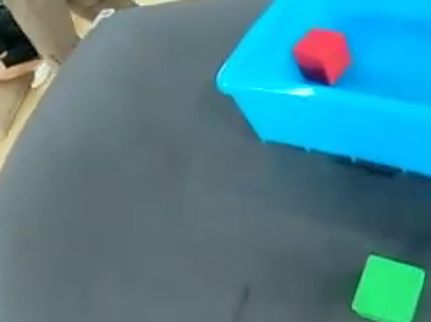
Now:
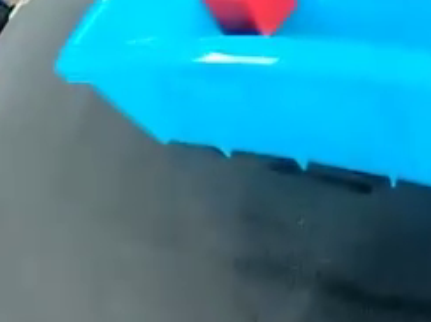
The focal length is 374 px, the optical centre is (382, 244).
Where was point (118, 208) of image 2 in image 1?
[226, 179]
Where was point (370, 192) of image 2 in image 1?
[392, 177]
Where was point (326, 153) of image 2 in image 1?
[368, 154]
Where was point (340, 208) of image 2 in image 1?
[373, 186]
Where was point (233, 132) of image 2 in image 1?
[313, 139]
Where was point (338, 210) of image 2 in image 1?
[372, 187]
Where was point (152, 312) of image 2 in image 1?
[247, 241]
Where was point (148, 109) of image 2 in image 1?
[265, 118]
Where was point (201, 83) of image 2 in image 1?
[311, 109]
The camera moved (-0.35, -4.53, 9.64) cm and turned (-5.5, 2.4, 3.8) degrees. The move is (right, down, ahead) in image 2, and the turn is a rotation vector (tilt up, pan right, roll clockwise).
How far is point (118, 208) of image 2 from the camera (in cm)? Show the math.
Match in image 1: (226, 179)
Lens distortion: too large to triangulate
Estimated depth ≈ 14.0 cm
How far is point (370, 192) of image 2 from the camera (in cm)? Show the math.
Match in image 1: (392, 177)
Lens distortion: small
Without the rotation = (392, 177) rotated by (5.5, -2.4, -3.8) degrees = (371, 139)
Disparity in y = 139 - 192 = -53 px
Pixels from centre = 139 - 244 = -105 px
Depth = (focal length · move down - pixels from centre · move ahead) / disparity = (374 · (-4.53) - (-105) · 9.64) / (-53) = (-1694.22 - (-1012.2)) / (-53) = -682.02 / (-53) = 12.9 cm
